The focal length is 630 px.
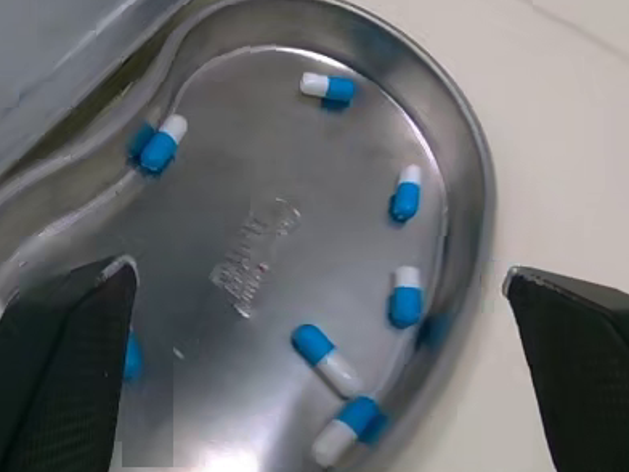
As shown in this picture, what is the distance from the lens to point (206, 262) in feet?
0.59

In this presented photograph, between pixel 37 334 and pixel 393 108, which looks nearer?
pixel 37 334

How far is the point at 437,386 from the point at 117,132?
0.367 feet

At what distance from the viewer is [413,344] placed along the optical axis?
18.0 centimetres

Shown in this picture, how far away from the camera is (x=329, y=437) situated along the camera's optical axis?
15.6cm

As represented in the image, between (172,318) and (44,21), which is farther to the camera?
(44,21)

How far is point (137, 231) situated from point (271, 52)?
82mm

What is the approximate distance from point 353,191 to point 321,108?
0.03m

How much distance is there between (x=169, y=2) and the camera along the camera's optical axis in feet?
0.64

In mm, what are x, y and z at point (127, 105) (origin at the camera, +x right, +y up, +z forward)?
(-53, 37, 175)

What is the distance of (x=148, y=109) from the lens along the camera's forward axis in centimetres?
18.2

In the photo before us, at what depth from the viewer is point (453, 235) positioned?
19.8cm

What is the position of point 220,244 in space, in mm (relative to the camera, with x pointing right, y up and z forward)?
(-28, -3, 184)

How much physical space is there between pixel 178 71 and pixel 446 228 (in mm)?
97

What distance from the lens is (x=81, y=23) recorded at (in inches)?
8.34

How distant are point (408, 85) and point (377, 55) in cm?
1.5

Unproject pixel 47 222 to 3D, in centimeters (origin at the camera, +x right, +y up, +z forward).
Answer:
(-7.1, 0.4, 16.3)

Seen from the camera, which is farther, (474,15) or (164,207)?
(474,15)

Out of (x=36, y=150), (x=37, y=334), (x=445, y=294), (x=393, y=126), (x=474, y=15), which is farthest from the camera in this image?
(x=474, y=15)

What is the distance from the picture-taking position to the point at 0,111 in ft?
0.61

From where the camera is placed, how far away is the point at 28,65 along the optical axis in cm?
19.8

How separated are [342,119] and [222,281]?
0.08m

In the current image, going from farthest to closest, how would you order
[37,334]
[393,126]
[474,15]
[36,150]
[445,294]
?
[474,15]
[393,126]
[445,294]
[36,150]
[37,334]
